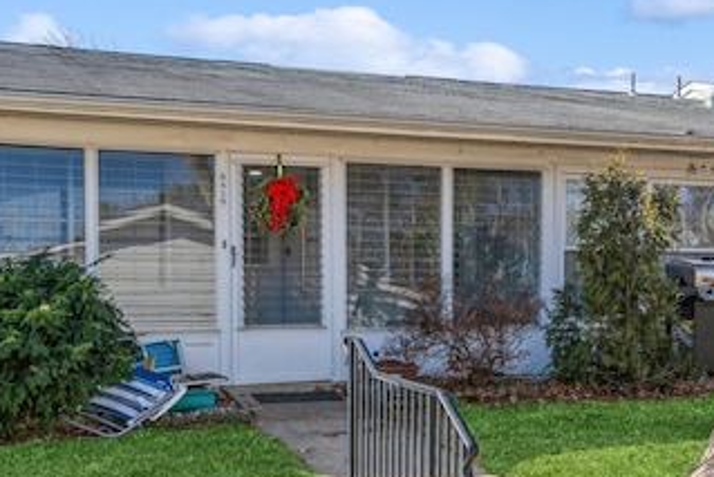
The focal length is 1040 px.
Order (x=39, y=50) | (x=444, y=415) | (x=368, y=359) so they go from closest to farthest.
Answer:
1. (x=444, y=415)
2. (x=368, y=359)
3. (x=39, y=50)

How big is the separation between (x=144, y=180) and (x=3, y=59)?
2081 mm

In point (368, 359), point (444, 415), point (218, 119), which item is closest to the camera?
point (444, 415)

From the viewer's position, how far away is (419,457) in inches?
171

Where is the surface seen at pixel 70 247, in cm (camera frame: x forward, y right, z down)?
(842, -225, 8)

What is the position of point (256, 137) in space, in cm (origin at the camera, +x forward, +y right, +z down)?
(885, -83, -83)

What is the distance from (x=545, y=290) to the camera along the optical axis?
31.7 feet

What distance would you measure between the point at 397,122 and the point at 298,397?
236cm

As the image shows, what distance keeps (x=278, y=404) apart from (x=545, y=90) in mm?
6435

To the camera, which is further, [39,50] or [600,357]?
[39,50]

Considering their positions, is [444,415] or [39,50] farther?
[39,50]

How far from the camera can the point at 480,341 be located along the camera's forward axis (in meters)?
8.47

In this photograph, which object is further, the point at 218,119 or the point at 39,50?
the point at 39,50

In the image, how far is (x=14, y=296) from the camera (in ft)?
22.6

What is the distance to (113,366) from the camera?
22.4ft

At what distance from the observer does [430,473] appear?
3.93 meters

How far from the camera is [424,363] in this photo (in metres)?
9.02

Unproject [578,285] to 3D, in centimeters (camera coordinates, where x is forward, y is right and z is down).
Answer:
(941, 202, 43)

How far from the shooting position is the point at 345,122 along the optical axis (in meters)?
8.41

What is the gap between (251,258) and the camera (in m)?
8.91

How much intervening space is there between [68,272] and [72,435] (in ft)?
3.66

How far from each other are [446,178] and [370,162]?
0.72 m

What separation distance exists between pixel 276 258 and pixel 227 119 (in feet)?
4.60
